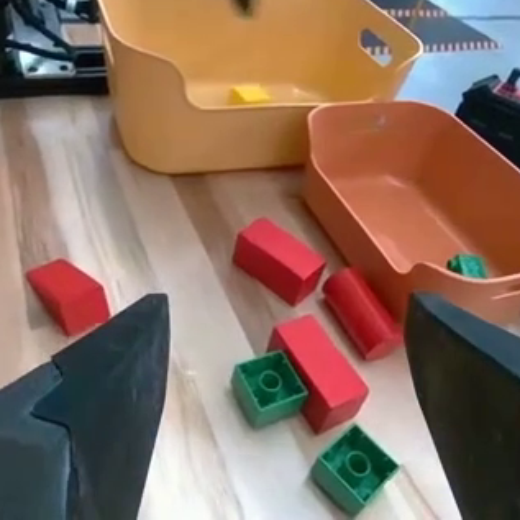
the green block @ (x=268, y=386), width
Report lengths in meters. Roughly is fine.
0.04 meters.
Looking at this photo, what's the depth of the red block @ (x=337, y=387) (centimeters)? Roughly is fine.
30 centimeters.
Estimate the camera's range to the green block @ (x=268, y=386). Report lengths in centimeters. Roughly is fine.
31 centimeters.
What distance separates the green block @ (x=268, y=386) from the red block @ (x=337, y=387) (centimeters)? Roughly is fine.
4 centimeters.
